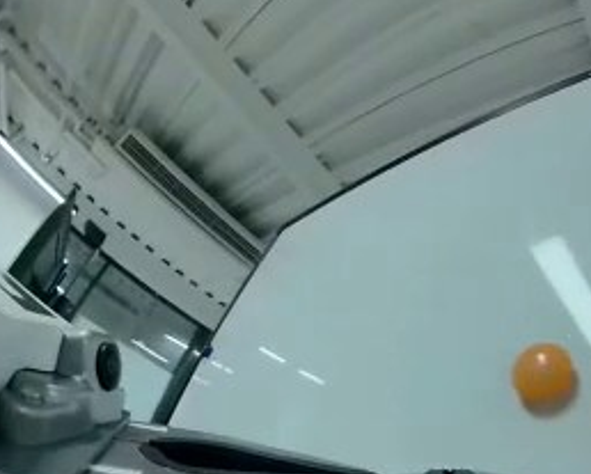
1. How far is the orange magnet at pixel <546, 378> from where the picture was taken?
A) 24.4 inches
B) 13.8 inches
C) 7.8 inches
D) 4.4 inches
D
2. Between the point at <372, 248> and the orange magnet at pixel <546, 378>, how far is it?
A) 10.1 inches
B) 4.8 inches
A
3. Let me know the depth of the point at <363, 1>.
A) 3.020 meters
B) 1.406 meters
B
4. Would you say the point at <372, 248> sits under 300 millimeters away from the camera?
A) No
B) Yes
A
